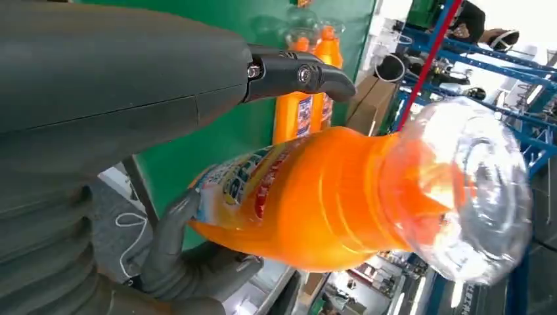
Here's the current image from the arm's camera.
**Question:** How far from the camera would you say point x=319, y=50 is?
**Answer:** It's 55.3 cm away.

